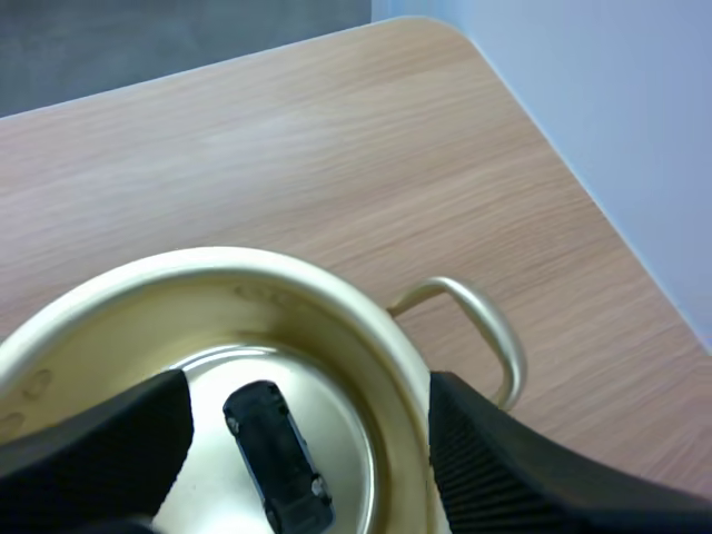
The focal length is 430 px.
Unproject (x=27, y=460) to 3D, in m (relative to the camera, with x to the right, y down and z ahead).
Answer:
(-0.050, 0.029, 0.065)

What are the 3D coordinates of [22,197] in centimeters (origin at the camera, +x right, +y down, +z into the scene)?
(-19.0, -4.2, 24.1)

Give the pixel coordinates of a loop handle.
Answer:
(473, 316)

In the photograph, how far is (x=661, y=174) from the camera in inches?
8.74

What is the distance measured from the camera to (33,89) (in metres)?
1.146

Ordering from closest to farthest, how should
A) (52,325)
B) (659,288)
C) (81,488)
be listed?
(81,488) < (52,325) < (659,288)

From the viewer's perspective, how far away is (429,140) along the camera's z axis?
0.921ft

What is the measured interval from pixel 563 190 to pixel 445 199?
0.256ft

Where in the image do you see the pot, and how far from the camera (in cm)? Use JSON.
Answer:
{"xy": [367, 335], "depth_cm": 15.4}

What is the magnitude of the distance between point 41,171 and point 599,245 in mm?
332

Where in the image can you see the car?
(277, 456)

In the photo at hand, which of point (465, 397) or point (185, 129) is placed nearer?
point (465, 397)

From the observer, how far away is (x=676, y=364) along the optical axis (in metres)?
0.231

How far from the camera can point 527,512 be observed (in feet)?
0.205

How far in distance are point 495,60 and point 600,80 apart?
0.094m

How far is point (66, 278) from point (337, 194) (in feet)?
0.503

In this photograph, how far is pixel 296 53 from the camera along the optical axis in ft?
0.995

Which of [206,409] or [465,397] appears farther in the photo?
[206,409]

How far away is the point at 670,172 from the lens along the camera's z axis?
0.217 meters

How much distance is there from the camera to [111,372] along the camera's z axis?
0.568 feet
